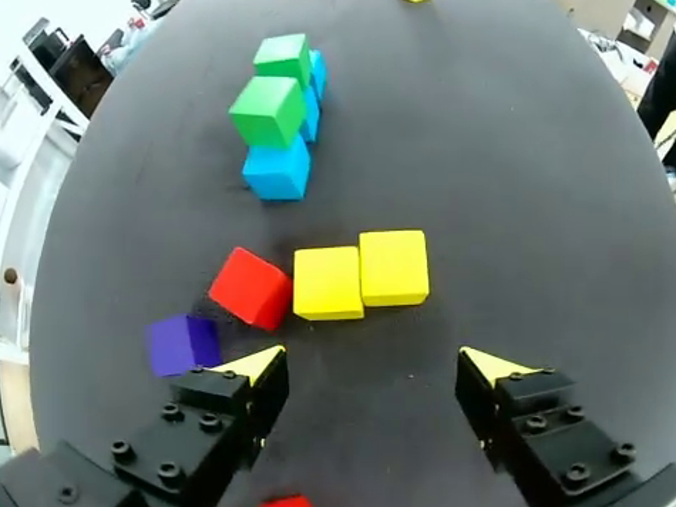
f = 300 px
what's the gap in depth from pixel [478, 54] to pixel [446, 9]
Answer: 3 centimeters
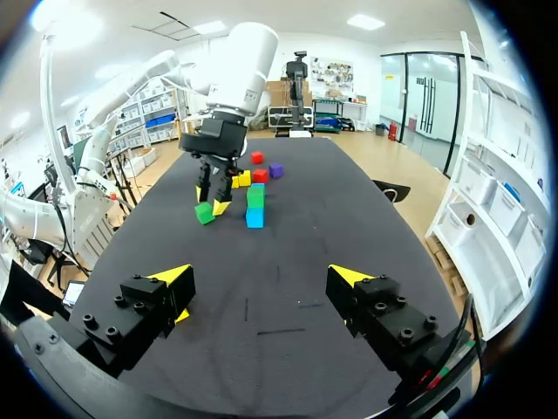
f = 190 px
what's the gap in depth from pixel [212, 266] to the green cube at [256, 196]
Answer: 6 centimeters
